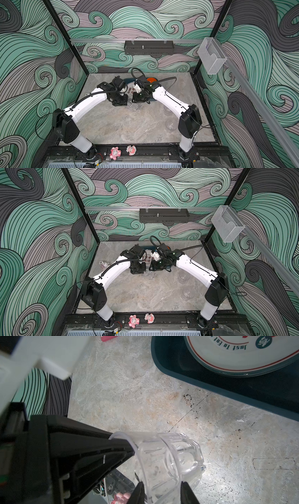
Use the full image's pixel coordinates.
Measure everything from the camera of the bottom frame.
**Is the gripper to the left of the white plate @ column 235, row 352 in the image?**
Yes

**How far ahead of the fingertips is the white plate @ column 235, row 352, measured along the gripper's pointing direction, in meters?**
Something like 0.149 m.

